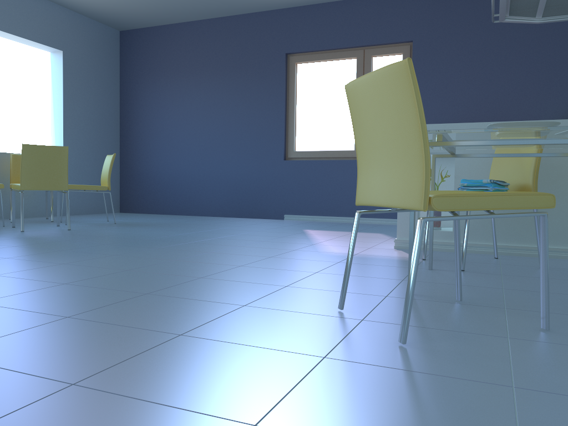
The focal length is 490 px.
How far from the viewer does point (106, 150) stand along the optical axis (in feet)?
21.7

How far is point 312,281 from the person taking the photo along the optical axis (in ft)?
6.64

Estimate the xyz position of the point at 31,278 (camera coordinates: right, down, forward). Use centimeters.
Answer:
(-103, 26, 200)

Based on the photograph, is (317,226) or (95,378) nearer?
(95,378)

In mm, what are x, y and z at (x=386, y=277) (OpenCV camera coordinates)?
(448, 281, 2141)

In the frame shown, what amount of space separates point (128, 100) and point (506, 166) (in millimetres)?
5436

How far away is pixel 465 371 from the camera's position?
104cm

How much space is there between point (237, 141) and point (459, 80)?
2.65 m

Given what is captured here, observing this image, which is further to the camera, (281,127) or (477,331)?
(281,127)

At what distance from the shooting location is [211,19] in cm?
619

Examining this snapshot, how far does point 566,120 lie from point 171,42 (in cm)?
505

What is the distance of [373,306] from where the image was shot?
5.28 ft

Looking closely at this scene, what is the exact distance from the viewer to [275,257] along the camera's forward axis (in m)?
2.70

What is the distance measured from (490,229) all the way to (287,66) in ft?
12.0

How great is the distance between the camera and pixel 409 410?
2.80 ft

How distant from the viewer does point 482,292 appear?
1.86m

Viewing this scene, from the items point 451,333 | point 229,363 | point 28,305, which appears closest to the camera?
point 229,363

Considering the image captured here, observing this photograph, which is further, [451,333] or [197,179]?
[197,179]

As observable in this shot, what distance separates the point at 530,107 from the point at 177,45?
14.0 ft

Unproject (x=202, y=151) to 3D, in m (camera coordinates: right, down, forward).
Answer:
(-1.04, -0.79, 6.31)

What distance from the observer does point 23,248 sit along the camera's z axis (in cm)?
290

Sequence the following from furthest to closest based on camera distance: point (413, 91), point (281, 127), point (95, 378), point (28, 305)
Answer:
1. point (281, 127)
2. point (28, 305)
3. point (413, 91)
4. point (95, 378)

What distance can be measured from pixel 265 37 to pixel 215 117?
115 cm
